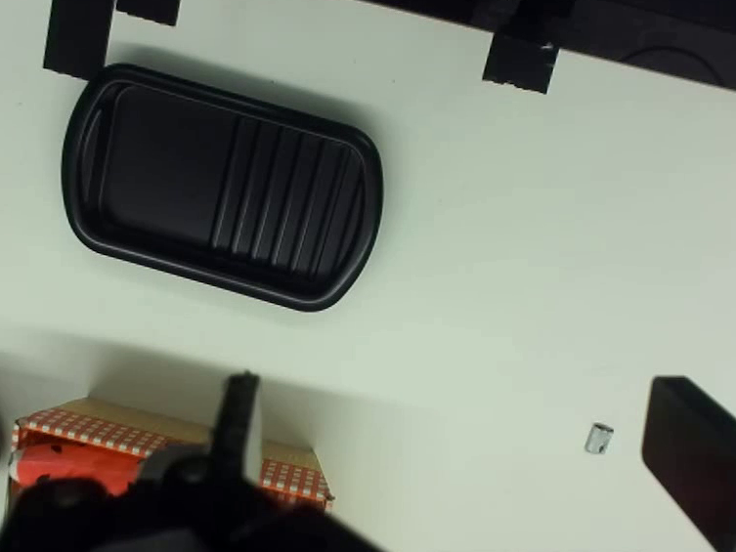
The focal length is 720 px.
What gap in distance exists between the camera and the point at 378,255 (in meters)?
0.600

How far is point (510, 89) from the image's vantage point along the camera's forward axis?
56.7 cm

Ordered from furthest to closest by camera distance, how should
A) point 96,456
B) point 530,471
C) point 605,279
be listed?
point 530,471 → point 605,279 → point 96,456

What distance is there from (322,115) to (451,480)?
1.119ft

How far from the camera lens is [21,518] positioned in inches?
3.85

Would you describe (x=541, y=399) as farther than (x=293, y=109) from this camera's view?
Yes

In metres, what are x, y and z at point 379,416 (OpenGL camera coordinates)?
(0.010, -0.126, -0.637)

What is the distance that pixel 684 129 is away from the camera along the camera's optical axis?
57.2 cm

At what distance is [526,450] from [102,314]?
0.395 metres

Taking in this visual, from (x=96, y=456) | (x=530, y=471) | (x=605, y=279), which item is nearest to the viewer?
(x=96, y=456)

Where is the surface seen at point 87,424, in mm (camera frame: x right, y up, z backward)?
(-230, -122, -566)

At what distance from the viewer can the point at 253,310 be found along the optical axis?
0.614 meters

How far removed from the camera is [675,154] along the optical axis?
1.893 ft

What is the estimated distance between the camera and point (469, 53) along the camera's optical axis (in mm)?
561

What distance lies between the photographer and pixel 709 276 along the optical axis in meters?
0.599

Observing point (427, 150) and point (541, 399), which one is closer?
point (427, 150)

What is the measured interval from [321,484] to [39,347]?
11.30 inches

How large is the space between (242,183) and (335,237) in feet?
0.289

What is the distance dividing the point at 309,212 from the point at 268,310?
0.094 m

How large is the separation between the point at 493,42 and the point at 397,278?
0.197 meters

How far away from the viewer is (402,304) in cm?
60.9

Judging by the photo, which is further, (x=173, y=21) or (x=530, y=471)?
(x=530, y=471)

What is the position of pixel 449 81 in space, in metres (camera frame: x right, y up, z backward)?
(0.061, 0.149, -0.566)
